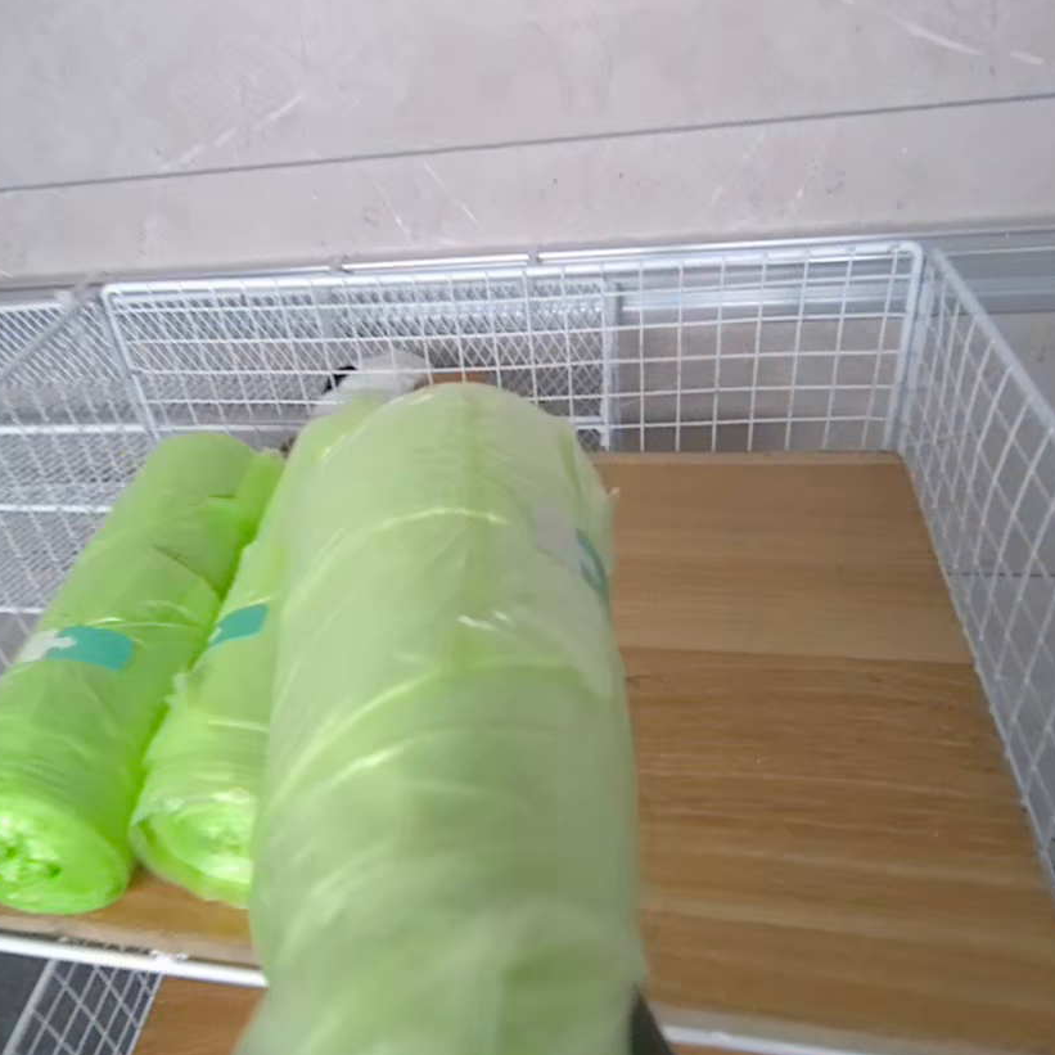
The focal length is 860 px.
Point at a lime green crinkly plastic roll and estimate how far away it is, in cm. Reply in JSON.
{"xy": [45, 778], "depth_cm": 19.0}
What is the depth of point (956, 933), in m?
0.183
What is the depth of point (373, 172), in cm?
43.5
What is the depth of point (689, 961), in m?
0.185
